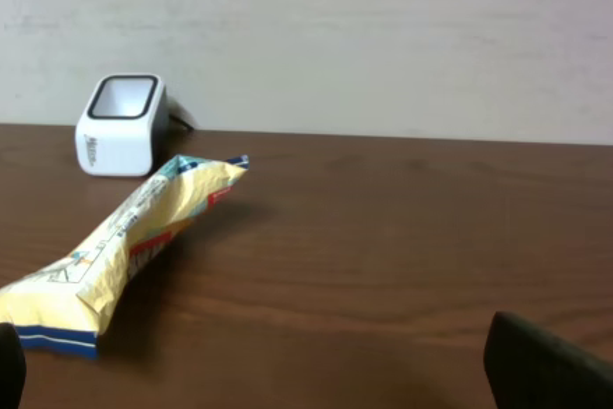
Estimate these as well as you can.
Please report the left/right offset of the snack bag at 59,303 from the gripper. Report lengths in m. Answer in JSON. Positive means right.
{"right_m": -0.120}
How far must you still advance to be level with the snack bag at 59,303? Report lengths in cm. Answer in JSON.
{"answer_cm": 16.0}
